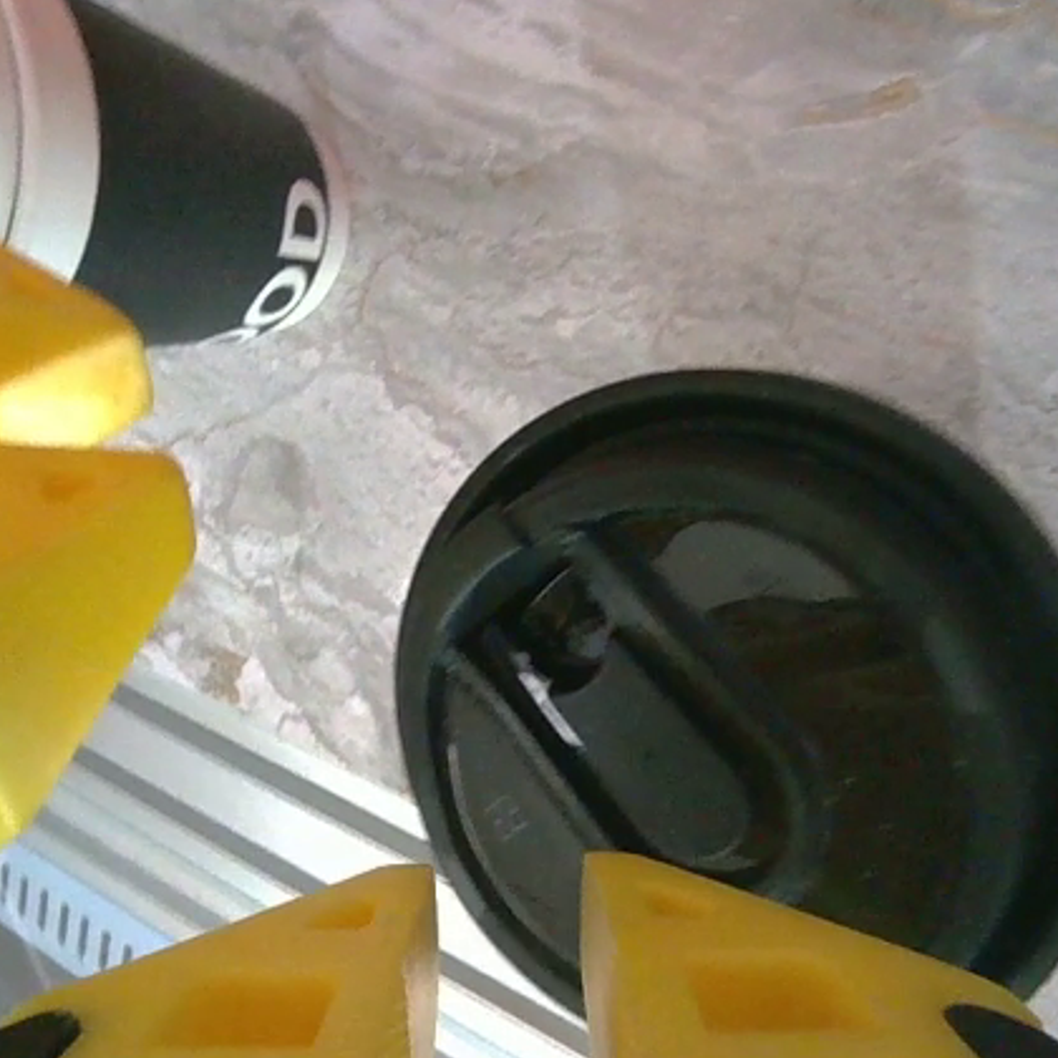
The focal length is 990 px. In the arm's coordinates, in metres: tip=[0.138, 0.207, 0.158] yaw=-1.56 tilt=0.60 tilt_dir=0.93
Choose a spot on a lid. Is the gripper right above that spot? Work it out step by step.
Lid: at (762, 683)
Going straight down, the gripper lands at: (600, 825)
Offset right in the image ≈ 0.018 m
Offset up in the image ≈ 0.018 m
Image right, in the arm's axes = (cos(yaw), sin(yaw)) = (cos(-1.56), sin(-1.56)) = (0.011, -1.000)
Image up, in the arm's axes = (-sin(yaw), cos(yaw)) = (1.000, 0.011)
Move = offset right · image right + offset up · image up = 0.018 · (0.011, -1.000) + 0.018 · (1.000, 0.011) = (0.018, -0.018) m
Target = tip + move = (0.138, 0.207) + (0.018, -0.018) = (0.156, 0.189) m
Length of the move = √(0.018² + (-0.018)²) = 0.025 m
Lined up (within 0.02 m)? 0.025 ≥ 0.02, so no
